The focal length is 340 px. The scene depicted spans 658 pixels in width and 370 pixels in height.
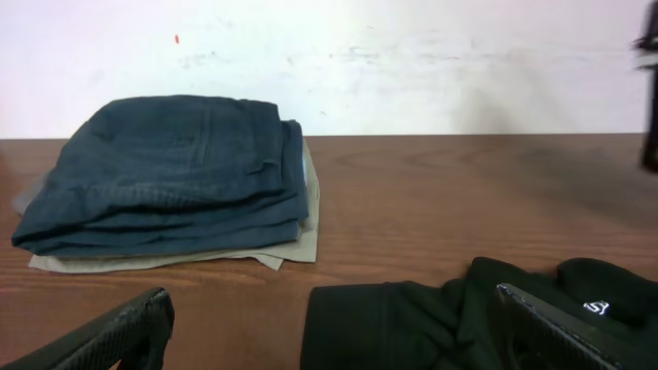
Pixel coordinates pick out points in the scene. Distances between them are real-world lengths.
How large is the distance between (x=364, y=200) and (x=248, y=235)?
6.62 inches

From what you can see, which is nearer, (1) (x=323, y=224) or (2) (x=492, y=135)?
(1) (x=323, y=224)

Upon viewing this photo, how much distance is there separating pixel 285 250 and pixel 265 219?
0.037 m

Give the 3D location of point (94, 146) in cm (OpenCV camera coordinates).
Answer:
(-24.6, -4.0, 34.3)

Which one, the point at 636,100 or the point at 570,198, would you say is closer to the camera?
the point at 570,198

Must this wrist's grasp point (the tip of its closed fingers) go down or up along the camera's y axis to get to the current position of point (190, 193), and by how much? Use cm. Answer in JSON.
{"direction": "up", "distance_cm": 2.6}

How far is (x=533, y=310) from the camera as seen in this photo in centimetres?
7.7

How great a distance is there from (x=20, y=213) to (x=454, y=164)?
56.7cm

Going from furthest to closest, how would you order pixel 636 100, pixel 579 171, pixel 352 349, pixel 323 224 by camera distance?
1. pixel 636 100
2. pixel 579 171
3. pixel 323 224
4. pixel 352 349

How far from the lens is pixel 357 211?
0.416 meters

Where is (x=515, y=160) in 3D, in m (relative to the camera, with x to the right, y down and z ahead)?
(0.299, -0.040, 0.539)

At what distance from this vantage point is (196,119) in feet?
1.424

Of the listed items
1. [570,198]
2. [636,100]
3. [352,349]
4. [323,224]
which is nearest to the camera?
[352,349]

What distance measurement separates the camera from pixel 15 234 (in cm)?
26.4

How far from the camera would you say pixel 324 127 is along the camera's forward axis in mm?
604

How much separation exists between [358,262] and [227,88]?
0.383 meters

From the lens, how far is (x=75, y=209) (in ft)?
0.903

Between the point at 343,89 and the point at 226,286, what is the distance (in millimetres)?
385

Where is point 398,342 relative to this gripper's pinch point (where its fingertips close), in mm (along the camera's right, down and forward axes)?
(54, 90, 167)

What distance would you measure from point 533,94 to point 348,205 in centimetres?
42.2

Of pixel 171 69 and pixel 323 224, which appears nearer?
pixel 323 224

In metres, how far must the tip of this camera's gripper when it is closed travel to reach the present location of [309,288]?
0.226

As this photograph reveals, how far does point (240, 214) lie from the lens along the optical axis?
331 mm

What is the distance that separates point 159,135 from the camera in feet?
1.350

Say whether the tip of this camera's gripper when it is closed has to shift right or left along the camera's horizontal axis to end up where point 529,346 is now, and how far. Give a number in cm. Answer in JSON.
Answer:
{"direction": "right", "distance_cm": 4.6}

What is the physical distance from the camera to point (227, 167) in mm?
360

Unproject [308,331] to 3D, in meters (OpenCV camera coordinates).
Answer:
(-0.018, 0.119, 0.271)
